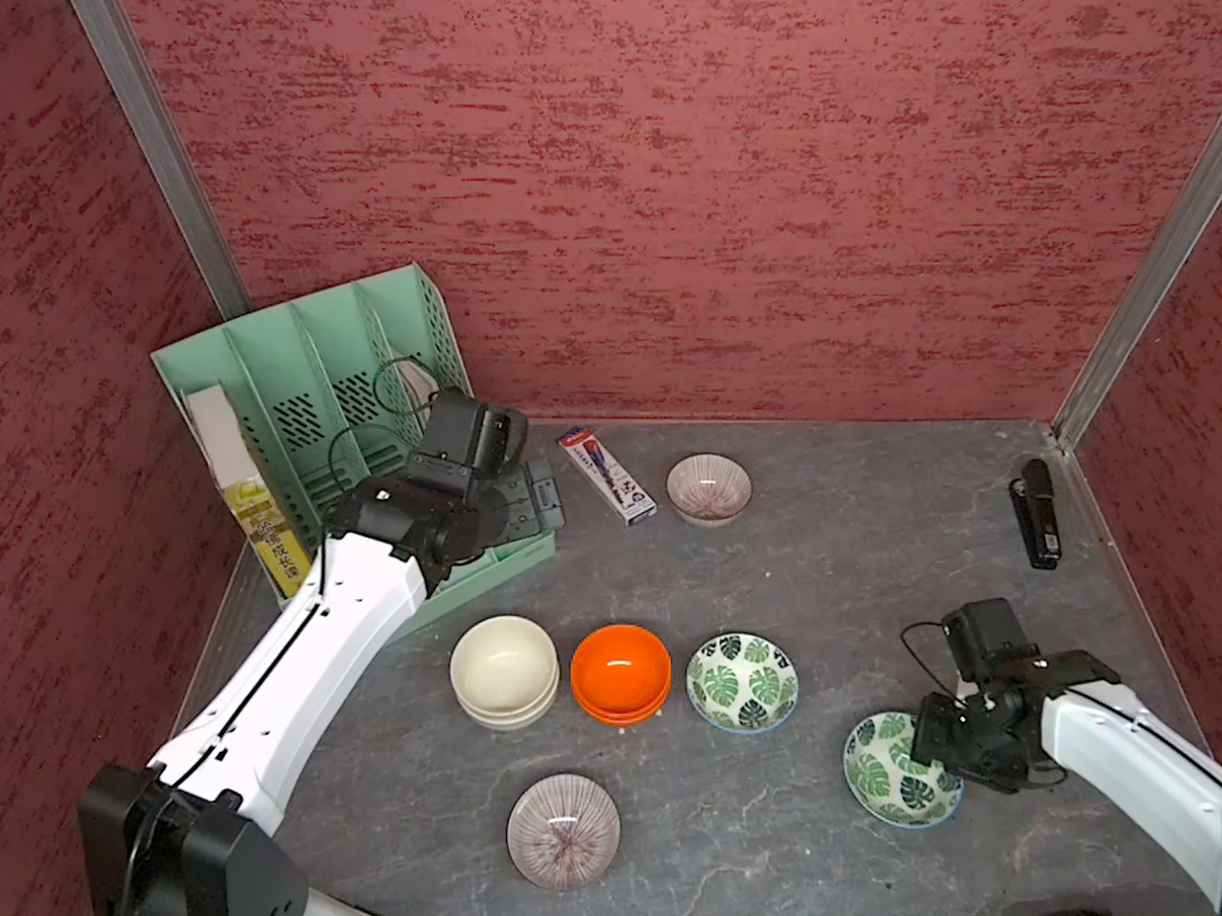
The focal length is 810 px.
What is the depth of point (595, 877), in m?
0.816
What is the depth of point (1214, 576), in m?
0.962
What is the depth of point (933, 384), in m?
1.216
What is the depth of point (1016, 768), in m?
0.776
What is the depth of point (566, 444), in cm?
119.5
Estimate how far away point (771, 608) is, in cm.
103.3
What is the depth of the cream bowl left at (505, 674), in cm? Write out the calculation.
True span ≈ 13.1 cm
Opposite edges: (505, 613), (505, 735)
Span in pixels = 735 − 613 = 122 px
Distance = focal length × true span ÷ span in pixels = 810 × 13.1 ÷ 122 = 87.0 cm
